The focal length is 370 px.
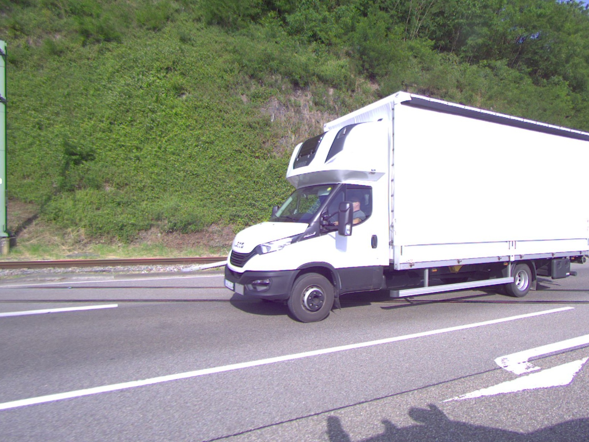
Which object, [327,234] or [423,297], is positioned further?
[423,297]

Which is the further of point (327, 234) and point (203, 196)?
point (203, 196)

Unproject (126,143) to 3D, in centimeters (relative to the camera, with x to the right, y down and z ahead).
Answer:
(-943, -421, 2208)

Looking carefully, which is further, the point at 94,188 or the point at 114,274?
the point at 94,188

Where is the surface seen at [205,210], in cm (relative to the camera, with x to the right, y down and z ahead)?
(-432, -48, 1883)

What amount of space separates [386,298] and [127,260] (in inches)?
410

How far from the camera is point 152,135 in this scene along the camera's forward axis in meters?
22.7

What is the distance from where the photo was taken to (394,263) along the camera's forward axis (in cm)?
638

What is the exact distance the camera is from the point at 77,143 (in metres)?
20.5

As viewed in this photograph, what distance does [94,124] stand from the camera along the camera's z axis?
877 inches

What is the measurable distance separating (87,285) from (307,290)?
6.02 metres

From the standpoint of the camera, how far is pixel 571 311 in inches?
254

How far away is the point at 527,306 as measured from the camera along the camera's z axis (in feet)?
22.6

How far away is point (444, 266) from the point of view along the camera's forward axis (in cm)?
657

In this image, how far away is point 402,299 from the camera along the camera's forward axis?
756 cm

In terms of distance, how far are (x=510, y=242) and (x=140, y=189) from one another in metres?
17.2

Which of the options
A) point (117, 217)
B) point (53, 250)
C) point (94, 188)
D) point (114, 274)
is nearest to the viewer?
point (114, 274)

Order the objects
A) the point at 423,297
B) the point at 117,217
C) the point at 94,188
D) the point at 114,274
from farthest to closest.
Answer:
the point at 94,188, the point at 117,217, the point at 114,274, the point at 423,297

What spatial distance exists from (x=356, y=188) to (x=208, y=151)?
672 inches

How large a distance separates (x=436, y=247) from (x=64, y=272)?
10.4 m

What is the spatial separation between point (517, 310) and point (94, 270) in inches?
441

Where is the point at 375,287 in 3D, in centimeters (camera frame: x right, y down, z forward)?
(138, 109, 624)

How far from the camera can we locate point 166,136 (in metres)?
22.8
